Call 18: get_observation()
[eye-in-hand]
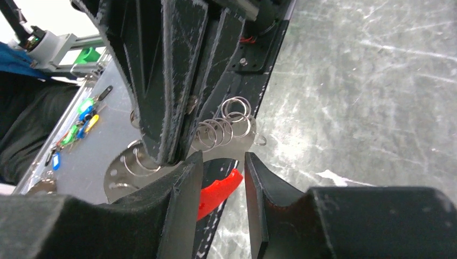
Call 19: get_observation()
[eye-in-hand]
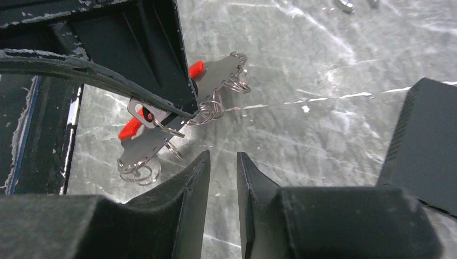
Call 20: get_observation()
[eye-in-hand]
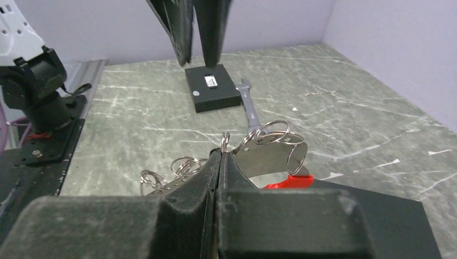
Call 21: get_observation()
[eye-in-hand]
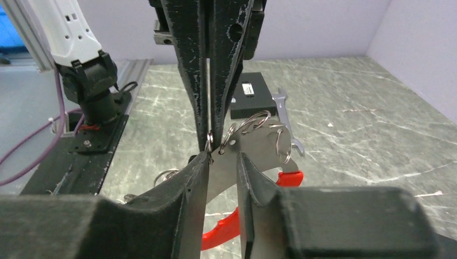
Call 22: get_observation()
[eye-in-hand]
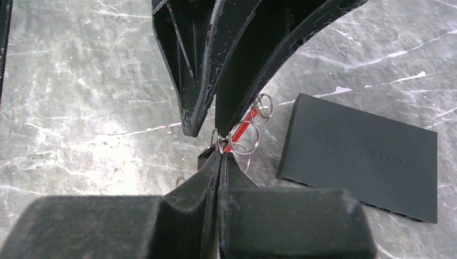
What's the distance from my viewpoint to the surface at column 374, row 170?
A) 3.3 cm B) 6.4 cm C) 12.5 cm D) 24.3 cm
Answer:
D)
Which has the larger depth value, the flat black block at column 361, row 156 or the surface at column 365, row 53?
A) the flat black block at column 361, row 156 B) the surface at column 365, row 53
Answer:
B)
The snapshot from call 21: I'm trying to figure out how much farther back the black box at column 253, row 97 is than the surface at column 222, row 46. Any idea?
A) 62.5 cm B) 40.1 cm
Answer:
B)
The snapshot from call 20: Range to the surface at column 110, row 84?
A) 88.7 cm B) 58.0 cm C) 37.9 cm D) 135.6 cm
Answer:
B)
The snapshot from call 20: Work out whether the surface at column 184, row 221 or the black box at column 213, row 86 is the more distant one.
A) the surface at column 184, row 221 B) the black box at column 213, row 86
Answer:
B)
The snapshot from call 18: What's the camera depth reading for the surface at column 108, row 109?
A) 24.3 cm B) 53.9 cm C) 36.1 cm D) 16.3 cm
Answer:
B)
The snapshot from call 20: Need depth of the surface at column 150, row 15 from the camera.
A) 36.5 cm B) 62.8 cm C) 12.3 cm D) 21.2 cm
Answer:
B)
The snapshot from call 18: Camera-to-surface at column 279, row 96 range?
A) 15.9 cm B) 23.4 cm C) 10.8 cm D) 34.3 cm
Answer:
D)
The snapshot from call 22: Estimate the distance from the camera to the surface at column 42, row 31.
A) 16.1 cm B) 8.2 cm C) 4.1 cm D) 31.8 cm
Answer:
D)
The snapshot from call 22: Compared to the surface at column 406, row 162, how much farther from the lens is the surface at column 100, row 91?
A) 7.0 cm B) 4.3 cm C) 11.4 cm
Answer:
B)
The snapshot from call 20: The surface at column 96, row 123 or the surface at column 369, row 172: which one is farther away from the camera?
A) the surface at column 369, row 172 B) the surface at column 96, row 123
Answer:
B)
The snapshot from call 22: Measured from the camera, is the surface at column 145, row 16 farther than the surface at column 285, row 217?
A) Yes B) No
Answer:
A)
